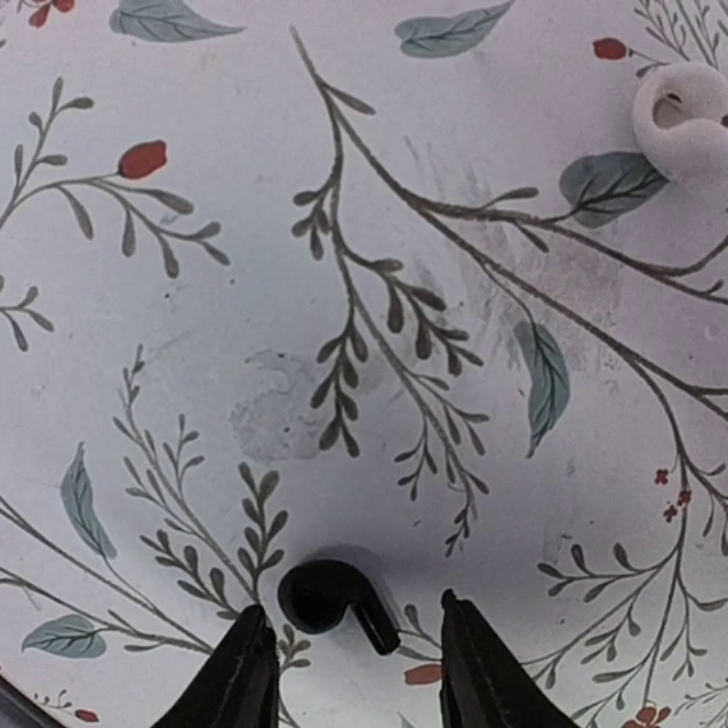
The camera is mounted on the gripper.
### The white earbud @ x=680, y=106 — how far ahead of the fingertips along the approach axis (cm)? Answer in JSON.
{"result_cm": 3.6}

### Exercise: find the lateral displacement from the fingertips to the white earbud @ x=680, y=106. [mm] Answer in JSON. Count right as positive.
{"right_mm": 67}

